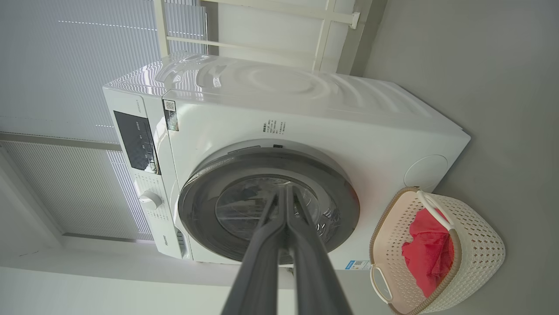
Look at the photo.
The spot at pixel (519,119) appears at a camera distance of 0.322 metres.
